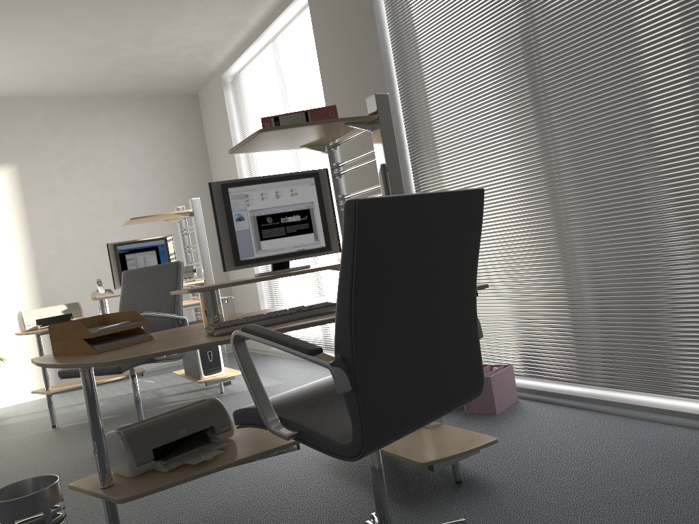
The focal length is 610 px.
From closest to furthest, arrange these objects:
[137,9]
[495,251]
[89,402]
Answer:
[89,402] → [495,251] → [137,9]

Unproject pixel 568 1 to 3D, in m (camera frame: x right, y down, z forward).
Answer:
(0.99, -1.18, 2.73)

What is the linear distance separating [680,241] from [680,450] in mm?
822

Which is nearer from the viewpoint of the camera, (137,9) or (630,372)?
(630,372)

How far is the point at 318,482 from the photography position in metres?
2.53

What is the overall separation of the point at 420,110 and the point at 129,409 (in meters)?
3.12

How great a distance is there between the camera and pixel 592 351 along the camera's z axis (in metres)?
2.91

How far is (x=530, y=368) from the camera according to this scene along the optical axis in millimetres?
3284

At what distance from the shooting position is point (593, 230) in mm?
2804

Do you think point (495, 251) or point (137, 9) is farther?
point (137, 9)

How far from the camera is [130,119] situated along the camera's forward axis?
6559mm

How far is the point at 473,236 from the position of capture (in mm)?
1611

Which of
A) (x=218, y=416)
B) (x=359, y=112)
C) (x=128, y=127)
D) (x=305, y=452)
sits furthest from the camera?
(x=128, y=127)

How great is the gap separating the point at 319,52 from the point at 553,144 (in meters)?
2.25

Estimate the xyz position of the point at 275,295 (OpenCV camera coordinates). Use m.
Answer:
(-0.75, 0.34, 6.09)

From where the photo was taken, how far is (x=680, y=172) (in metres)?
2.42

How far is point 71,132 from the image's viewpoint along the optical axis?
625 centimetres

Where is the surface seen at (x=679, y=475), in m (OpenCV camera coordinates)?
(1.12, 0.72, 2.05)

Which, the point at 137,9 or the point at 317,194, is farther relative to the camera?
the point at 137,9

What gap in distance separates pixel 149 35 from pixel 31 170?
2043mm

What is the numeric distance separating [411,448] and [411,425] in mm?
930

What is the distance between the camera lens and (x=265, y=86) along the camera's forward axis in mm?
5586

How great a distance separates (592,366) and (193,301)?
308 cm
